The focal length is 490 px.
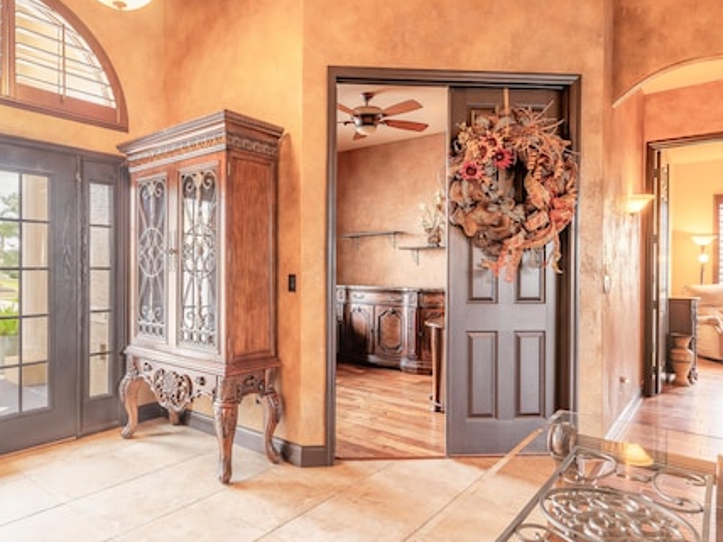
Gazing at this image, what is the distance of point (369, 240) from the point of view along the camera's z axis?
7.34m

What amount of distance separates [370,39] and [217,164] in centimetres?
133

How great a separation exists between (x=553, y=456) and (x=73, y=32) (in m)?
4.14

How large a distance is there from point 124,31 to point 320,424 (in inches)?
136

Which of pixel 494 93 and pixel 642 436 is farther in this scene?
pixel 494 93

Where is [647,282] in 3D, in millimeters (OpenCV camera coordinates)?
(2956, 121, 5537)

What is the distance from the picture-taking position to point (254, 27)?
3.43 metres

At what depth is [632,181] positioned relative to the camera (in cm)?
500

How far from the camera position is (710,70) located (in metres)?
4.96

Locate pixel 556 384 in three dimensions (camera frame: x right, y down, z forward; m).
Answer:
(1.31, 0.78, 3.56)

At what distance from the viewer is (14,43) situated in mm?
3111

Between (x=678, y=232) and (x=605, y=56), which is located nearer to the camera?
(x=605, y=56)

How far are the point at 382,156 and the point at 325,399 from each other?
4773 millimetres

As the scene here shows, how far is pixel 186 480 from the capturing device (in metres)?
2.86

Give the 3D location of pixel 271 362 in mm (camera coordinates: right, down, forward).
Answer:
(-609, 601, 3191)

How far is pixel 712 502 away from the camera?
6.12 feet

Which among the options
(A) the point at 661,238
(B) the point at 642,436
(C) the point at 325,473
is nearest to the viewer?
(B) the point at 642,436

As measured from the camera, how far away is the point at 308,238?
321cm

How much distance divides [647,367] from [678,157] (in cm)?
425

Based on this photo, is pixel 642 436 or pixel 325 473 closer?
pixel 642 436

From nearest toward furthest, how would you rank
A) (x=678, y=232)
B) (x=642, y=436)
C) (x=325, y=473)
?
(x=642, y=436)
(x=325, y=473)
(x=678, y=232)

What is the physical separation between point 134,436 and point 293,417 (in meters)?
1.32

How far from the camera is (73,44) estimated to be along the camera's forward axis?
3482mm
